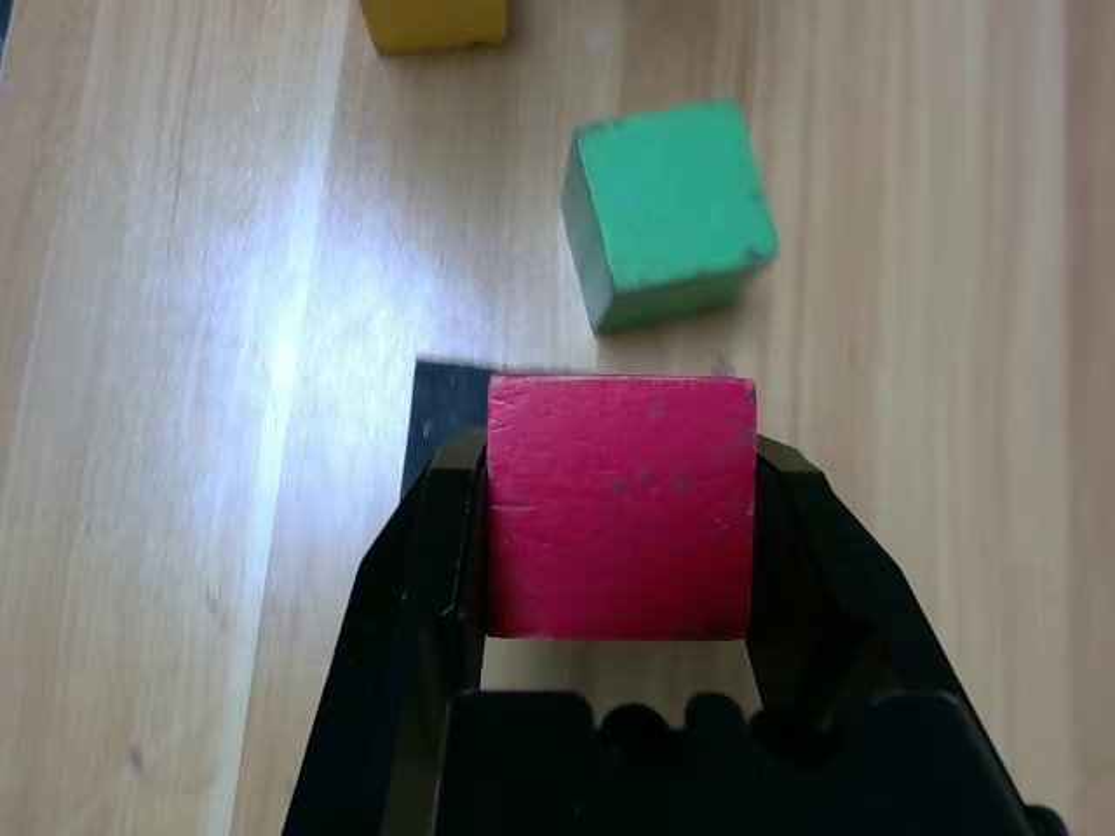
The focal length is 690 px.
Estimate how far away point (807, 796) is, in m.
0.06
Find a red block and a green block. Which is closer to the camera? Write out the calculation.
Red block: at (619, 505), depth ≈ 10.2 cm
Green block: at (669, 209), depth ≈ 15.9 cm
Compare the depths: 10.2 < 15.9
Closer: red block
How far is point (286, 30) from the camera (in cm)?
20.0
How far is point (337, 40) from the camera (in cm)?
20.1
